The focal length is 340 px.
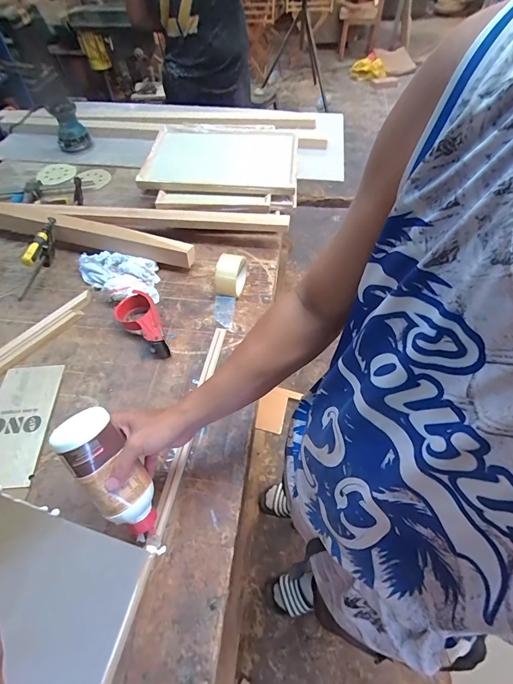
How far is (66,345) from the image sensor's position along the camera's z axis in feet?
2.35

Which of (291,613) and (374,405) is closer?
(374,405)

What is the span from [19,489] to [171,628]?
12.65 inches

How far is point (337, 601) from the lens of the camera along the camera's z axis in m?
0.47

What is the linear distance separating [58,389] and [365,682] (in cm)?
125.5

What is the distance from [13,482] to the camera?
551 millimetres

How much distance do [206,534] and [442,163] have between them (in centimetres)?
53.7

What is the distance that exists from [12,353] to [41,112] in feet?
3.48

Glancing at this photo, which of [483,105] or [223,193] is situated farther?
[223,193]

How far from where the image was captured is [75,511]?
0.53 metres

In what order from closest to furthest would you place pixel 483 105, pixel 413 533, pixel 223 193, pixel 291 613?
pixel 483 105
pixel 413 533
pixel 223 193
pixel 291 613

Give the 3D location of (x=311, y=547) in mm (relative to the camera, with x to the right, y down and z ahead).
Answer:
(70, 260, 432)

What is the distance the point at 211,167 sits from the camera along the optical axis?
1170 millimetres

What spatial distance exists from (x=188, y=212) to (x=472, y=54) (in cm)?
74.2

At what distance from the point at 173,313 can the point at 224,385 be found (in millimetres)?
379

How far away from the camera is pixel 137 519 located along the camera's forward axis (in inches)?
18.12

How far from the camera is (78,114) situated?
1256 mm

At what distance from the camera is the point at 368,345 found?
0.30m

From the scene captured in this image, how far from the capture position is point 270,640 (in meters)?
1.11

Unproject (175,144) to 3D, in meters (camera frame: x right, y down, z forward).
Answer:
(-0.250, -0.608, 1.048)

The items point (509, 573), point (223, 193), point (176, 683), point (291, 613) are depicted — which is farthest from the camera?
point (291, 613)

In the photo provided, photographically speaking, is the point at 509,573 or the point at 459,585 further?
the point at 459,585

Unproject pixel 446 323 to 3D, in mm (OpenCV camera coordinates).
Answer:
(124, -12, 224)
